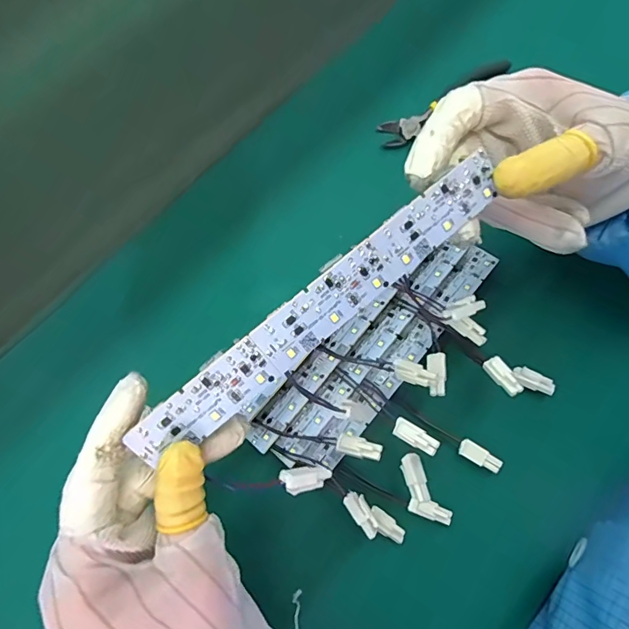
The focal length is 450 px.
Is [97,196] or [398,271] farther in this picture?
[97,196]

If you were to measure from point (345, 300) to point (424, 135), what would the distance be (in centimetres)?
8.3

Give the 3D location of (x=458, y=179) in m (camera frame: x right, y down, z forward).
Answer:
(0.062, -0.058, 0.195)

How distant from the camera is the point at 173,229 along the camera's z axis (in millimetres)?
356

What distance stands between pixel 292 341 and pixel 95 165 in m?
0.259

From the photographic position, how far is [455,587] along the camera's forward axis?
28.5 cm

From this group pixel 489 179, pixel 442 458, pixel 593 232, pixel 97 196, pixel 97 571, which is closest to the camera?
pixel 97 571

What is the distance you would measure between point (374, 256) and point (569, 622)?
0.211 metres

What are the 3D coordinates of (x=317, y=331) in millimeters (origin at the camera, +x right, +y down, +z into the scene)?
(1, 7, 193)

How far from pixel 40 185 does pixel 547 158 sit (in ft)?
1.107

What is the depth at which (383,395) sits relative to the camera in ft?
0.956

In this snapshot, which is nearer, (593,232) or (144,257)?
(593,232)

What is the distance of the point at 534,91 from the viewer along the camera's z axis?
8.26 inches

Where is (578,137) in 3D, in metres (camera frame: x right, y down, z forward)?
(0.111, -0.074, 0.190)

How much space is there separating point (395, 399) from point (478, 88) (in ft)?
0.608

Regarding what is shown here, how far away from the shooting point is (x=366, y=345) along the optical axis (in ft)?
0.996

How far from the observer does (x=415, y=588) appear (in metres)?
0.284

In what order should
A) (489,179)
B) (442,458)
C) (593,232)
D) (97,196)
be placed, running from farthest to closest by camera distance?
1. (97,196)
2. (442,458)
3. (593,232)
4. (489,179)

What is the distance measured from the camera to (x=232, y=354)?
0.184 metres

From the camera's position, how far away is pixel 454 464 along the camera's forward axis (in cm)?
28.9

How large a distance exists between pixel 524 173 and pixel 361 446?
0.525 feet

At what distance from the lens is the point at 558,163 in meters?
0.190

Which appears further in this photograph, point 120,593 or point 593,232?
point 593,232
